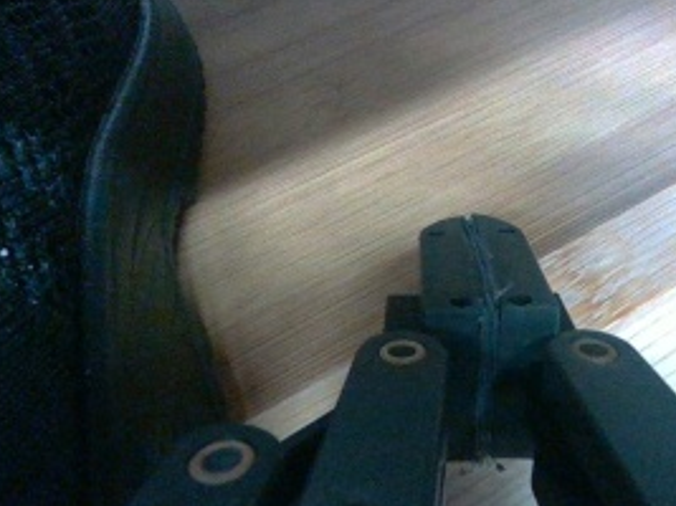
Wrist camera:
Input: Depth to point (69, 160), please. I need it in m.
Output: approximately 0.117 m
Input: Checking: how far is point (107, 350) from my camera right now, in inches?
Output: approximately 3.6 in
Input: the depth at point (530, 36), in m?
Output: approximately 0.154 m
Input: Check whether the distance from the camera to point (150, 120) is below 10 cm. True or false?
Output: false
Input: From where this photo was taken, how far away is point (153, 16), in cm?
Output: approximately 13.0 cm
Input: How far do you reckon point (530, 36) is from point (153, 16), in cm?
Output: approximately 10.1 cm
